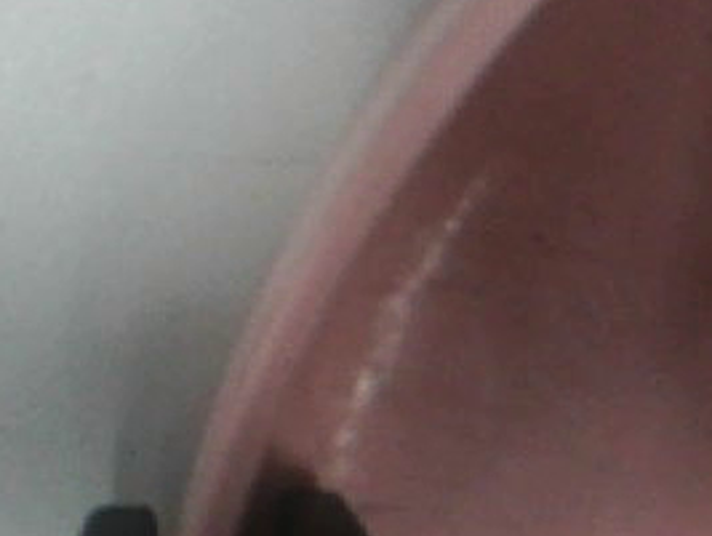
### What's the distance to the round pink plate at pixel 614,465 from the camera position? Roughly is fine.
Approximately 13 cm.

### What distance separates the surface at 518,201 from the camera? Roughly is fine.
Approximately 12 cm.

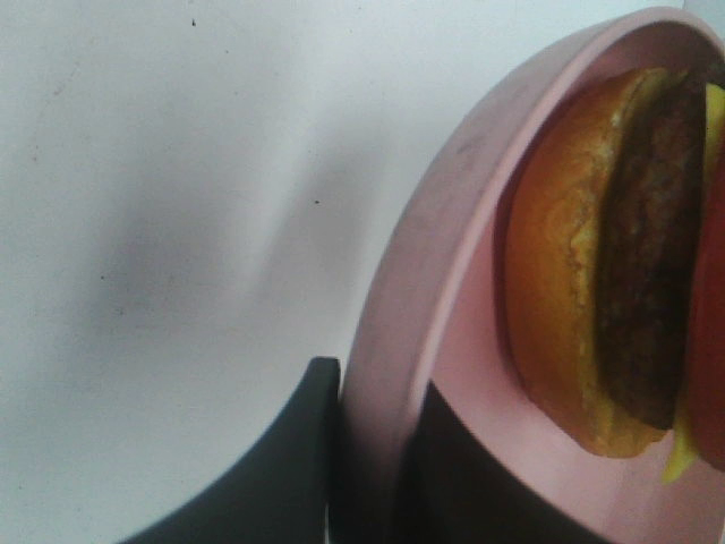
### What's the distance to the burger at pixel 599,261 from the camera position? Roughly is fine.
Approximately 12 cm.

### What distance separates the round pink plate at pixel 454,214 from the camera? Roughly is fine.
Approximately 9 cm.

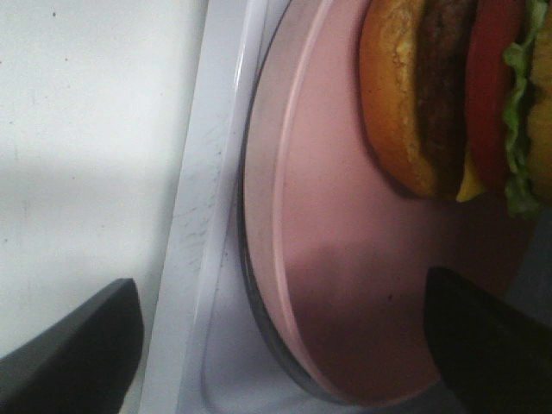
### What's the distance to the surface at 294,150 from the camera position? Roughly is fine.
Approximately 16 cm.

### What distance separates the surface at 69,310 from the camera? Roughly is fine.
Approximately 9 cm.

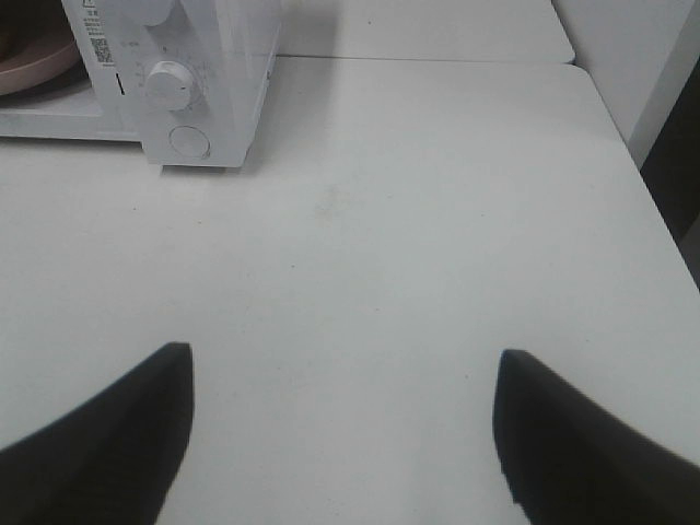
### What's the distance to the microwave at pixel 198,77 from the camera position? Roughly is fine.
Approximately 46 cm.

### What distance separates the surface at 354,229 from the camera? Roughly is fine.
Approximately 49 cm.

